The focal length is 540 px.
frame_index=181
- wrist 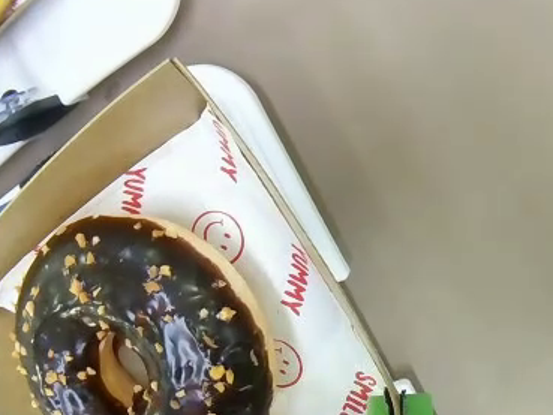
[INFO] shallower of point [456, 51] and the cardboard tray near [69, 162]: The cardboard tray near [69, 162]
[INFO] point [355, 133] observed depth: 36.2 centimetres
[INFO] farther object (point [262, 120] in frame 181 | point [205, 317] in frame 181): Point [262, 120] in frame 181
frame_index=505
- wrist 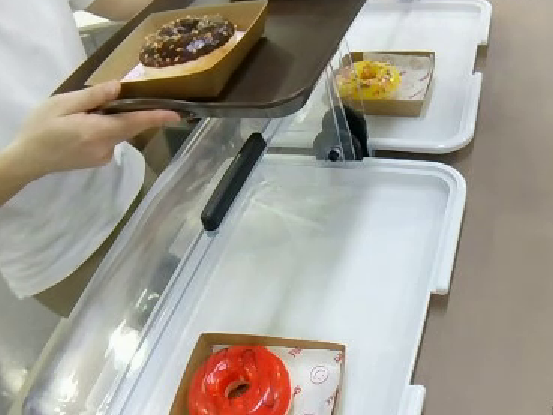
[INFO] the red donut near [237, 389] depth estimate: 45.0 centimetres
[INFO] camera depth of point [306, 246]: 58.4 centimetres
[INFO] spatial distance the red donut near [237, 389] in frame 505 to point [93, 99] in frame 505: 27.9 centimetres
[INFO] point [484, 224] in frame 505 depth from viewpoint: 55.3 centimetres
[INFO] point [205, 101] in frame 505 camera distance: 44.6 centimetres
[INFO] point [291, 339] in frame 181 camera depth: 15.9 centimetres
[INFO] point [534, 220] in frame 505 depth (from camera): 54.0 centimetres
